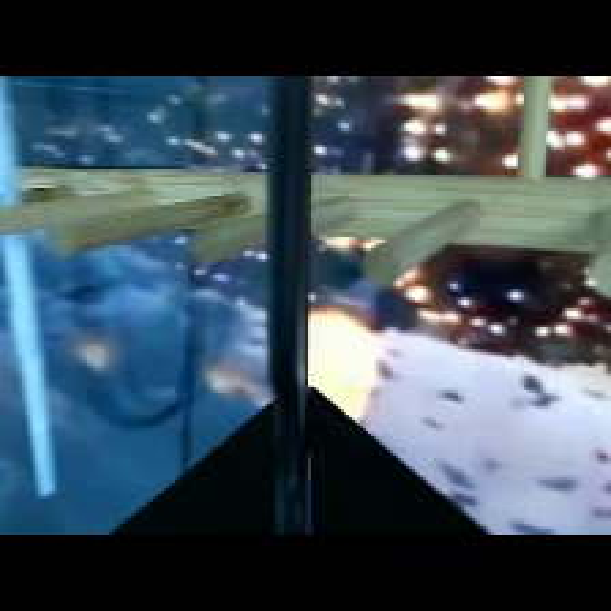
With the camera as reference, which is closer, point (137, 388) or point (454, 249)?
point (454, 249)

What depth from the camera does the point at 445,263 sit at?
0.223 meters

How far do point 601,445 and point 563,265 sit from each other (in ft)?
0.200

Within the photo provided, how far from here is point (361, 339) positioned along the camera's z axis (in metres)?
0.244

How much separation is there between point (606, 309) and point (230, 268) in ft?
0.454

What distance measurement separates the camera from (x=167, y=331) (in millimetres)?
289

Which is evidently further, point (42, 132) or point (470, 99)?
point (42, 132)

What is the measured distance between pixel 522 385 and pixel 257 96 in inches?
5.52

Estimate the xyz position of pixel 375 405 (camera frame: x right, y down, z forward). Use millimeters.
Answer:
(34, 34, 247)

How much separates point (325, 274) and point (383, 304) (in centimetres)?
2.4

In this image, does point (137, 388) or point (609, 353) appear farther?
point (137, 388)

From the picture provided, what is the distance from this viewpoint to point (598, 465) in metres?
0.216

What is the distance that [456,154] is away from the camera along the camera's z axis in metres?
0.214

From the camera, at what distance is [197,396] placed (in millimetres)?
290

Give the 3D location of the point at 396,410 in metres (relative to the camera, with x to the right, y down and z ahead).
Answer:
(0.042, 0.035, 0.244)

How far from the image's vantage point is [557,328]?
0.212 m

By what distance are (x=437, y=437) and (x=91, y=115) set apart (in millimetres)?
195

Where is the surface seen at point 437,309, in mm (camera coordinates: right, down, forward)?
(53, -2, 229)

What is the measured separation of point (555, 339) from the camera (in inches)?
8.39

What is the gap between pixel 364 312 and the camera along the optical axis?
241mm

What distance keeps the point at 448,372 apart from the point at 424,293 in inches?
1.16
